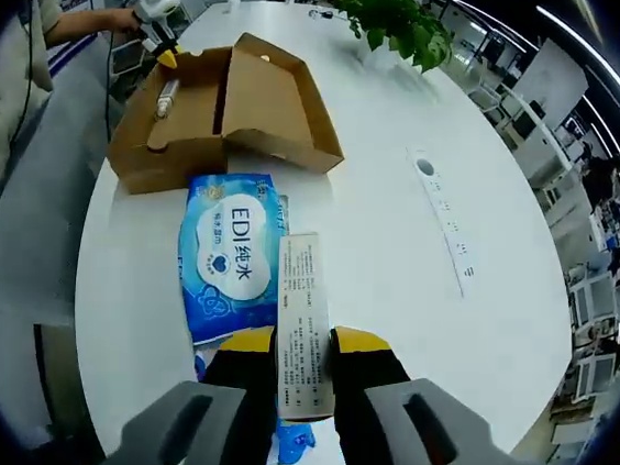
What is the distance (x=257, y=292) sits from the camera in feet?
0.71

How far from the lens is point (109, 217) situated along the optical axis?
0.789 ft

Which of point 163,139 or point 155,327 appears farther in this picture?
point 163,139

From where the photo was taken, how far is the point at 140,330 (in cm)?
19.8

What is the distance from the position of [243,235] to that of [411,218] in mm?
252

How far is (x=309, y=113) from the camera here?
1.180ft

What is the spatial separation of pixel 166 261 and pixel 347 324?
229 millimetres

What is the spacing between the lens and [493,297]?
0.31 meters

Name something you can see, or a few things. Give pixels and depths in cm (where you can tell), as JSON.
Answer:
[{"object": "potted plant", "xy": [397, 17]}, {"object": "printed paper slip", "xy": [303, 324], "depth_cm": 11.1}, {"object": "shoe box", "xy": [221, 104]}, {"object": "cable port", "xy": [425, 167]}, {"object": "white table", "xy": [391, 220], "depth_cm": 32.7}]

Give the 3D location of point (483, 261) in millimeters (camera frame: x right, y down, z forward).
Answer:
(317, 54, 335)

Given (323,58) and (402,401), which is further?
(323,58)

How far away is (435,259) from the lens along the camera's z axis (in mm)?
314

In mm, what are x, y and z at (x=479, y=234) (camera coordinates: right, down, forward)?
(327, 6, 359)

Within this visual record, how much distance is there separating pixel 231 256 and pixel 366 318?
171mm

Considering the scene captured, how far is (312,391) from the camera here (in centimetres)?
8.6

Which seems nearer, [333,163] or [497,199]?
[333,163]

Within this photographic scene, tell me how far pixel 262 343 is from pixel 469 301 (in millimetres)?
351

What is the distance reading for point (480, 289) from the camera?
12.19 inches
